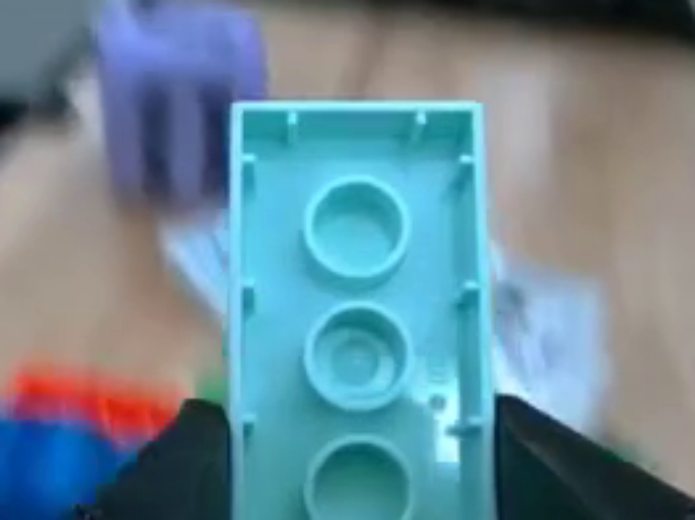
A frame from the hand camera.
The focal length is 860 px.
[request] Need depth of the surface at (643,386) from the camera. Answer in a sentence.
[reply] The surface at (643,386) has a depth from the camera of 14.2 in.
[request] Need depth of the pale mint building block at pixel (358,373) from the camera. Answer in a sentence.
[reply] The pale mint building block at pixel (358,373) has a depth from the camera of 4.1 in.
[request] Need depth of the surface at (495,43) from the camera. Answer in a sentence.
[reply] The surface at (495,43) has a depth from the camera of 24.9 in.
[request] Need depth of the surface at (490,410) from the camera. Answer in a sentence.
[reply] The surface at (490,410) has a depth from the camera of 4.0 in.
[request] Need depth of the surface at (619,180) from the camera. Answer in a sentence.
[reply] The surface at (619,180) has a depth from the camera of 19.4 in.
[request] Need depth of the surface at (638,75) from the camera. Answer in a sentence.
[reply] The surface at (638,75) has a depth from the camera of 23.9 in.
